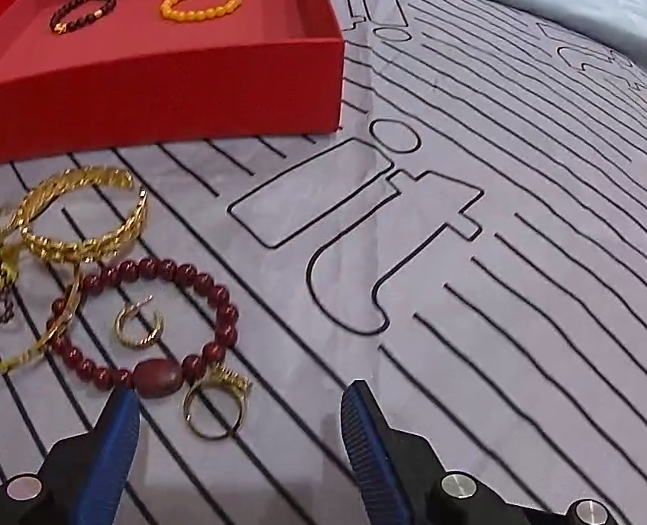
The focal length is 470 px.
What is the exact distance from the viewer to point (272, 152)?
212 millimetres

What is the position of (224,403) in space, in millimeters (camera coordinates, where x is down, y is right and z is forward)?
(45, -31, 144)

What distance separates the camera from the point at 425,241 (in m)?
0.188

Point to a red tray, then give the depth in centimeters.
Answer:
(123, 103), 18.9 centimeters

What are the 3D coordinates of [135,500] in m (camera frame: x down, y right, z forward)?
(0.073, -0.054, 0.122)

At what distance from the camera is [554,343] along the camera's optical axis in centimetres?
16.3

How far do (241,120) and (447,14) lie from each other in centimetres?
22.5

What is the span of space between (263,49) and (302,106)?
3.4 centimetres

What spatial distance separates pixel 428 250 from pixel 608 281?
0.282ft

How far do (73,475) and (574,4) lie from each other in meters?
0.481

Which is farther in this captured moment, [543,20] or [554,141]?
[543,20]

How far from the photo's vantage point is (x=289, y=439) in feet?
0.457

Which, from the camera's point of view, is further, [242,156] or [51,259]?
[242,156]

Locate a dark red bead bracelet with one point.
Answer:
(161,320)

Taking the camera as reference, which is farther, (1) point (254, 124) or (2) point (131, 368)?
(1) point (254, 124)

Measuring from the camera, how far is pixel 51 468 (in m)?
0.076

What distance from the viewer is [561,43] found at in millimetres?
330

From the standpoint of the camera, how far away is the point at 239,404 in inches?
5.70

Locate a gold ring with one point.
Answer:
(212, 404)

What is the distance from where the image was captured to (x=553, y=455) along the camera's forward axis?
0.452ft
